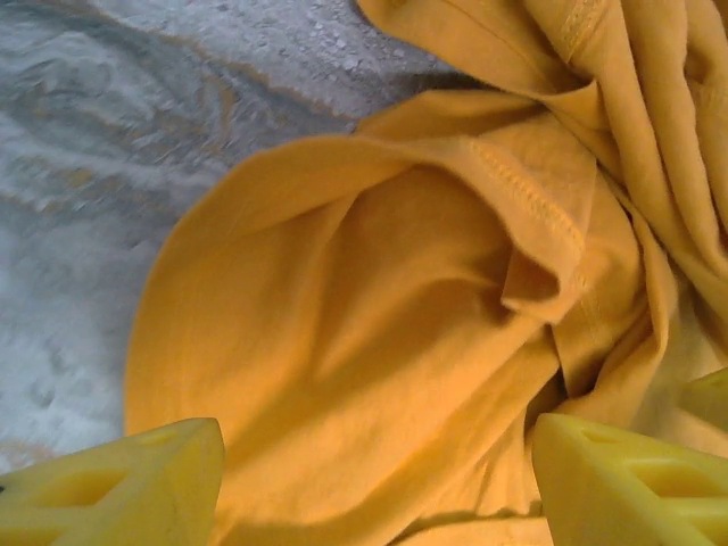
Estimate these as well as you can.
For the spot at column 700, row 366 and the spot at column 284, row 120, whose distance to the camera is larger?
The spot at column 700, row 366.
For the spot at column 606, row 327 and the spot at column 152, row 501, whose distance to the camera is larger?
The spot at column 606, row 327.
i need the depth for the spot at column 363, row 494
Measure in centimetres.
16.4 cm.
Report the depth value at the spot at column 667, row 226. Measure in centimetres.
15.3 cm.
